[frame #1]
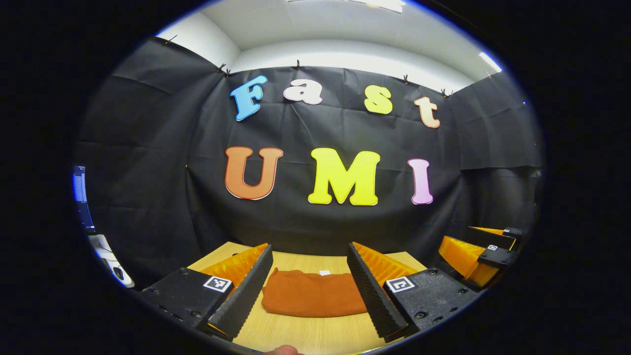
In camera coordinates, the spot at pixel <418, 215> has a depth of 30.5 inches.
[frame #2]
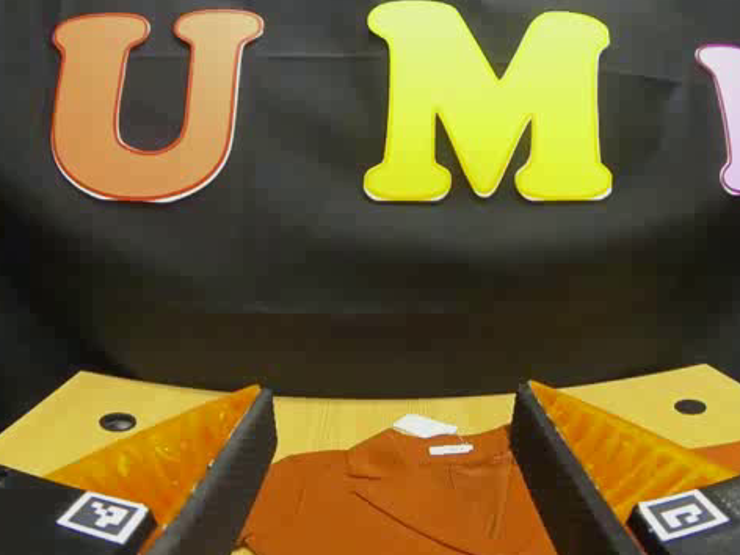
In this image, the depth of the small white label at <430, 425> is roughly 26.5 inches.
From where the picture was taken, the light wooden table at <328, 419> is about 27.0 inches away.
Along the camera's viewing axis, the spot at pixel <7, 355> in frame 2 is 27.1 inches out.
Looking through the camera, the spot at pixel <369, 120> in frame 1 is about 32.6 inches away.
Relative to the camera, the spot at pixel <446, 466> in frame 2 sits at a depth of 22.7 inches.
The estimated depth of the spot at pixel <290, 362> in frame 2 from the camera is 28.1 inches.
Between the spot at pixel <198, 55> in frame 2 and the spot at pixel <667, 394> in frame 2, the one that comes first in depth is the spot at pixel <198, 55> in frame 2.
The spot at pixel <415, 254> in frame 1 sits 30.4 inches from the camera.
